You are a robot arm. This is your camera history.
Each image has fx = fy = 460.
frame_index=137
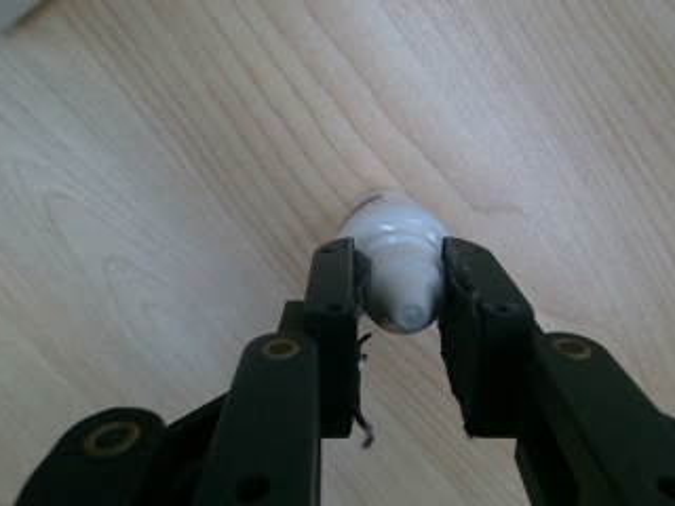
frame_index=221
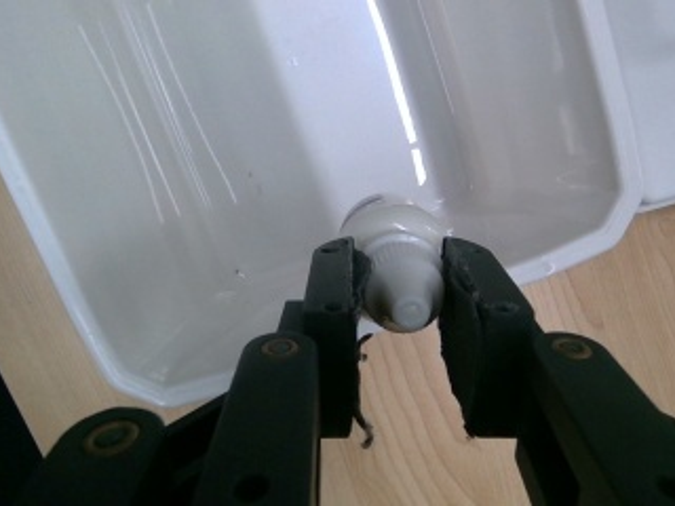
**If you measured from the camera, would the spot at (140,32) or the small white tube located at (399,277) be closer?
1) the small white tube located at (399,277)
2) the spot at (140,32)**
1

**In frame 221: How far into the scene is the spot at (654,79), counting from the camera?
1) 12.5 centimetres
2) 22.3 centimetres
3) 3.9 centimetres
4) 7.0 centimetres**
2

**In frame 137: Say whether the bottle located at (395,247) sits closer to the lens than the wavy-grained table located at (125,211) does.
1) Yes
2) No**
1

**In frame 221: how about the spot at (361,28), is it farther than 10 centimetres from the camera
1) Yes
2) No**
1

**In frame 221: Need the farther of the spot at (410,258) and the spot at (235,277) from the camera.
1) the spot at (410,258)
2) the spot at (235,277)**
2

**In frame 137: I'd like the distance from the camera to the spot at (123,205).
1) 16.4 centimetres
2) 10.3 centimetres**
1

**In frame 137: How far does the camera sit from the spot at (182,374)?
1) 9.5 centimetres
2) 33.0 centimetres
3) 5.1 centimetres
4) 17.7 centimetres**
4

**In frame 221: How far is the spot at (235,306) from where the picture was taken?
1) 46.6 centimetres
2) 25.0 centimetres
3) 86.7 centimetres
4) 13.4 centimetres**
2

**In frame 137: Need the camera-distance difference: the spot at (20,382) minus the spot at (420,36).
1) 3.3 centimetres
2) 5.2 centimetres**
1

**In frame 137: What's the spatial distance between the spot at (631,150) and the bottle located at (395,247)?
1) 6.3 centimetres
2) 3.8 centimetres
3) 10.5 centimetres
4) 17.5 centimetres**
3

